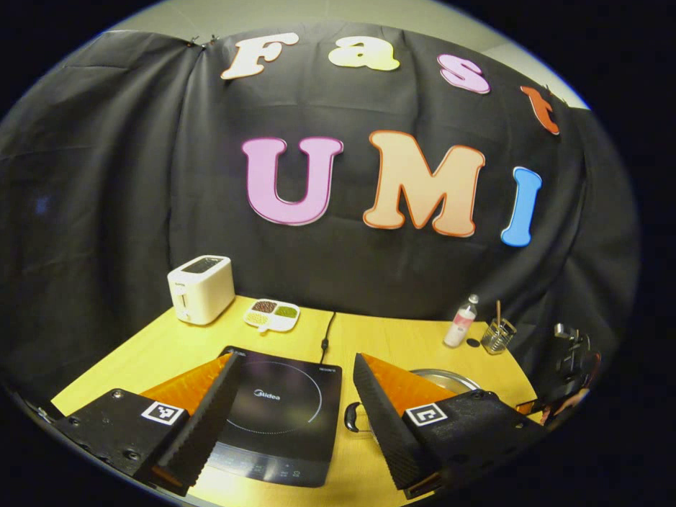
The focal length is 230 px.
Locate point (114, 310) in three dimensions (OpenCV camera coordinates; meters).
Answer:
(-0.799, 0.244, 0.517)

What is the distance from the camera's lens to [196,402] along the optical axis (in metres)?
0.071

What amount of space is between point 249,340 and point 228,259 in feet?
1.077

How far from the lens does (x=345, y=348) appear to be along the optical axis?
2.005 feet

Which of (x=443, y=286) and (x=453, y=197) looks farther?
(x=443, y=286)

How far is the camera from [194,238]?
78.6 centimetres

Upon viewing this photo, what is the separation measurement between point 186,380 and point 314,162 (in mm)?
723

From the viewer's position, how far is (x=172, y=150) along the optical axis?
2.171ft

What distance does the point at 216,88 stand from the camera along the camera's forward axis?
0.605m

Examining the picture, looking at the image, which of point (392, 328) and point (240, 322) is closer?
point (240, 322)

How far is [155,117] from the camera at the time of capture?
524 mm

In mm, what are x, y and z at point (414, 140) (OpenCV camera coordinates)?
(264, -410, 637)

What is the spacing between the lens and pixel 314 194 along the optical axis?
71.2cm

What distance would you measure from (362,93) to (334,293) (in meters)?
0.809

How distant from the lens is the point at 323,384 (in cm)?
40.3

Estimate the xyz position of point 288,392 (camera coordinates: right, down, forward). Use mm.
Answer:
(-83, 308, 363)

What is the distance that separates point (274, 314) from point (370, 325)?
32.7 cm

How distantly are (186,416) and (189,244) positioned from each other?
912 mm

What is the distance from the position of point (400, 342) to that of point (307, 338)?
294mm

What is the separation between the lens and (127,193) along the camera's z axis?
0.525 meters

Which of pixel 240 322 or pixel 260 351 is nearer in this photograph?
pixel 260 351
